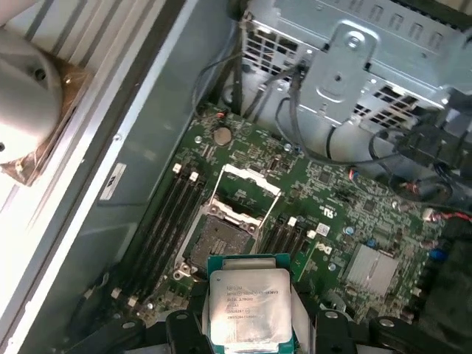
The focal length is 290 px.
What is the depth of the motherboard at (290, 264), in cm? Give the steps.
Physical span ≈ 30.1 cm
Opposite edges: (152, 201), (401, 315)
Span in the image = √((401 - 152)² + (315 - 201)²) = 274 px
Depth = focal length × physical span / span in the image = 290 × 30.1 / 274 = 31.9 cm
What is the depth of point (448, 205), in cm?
32.2
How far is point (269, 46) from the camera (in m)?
0.286
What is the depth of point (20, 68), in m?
0.306
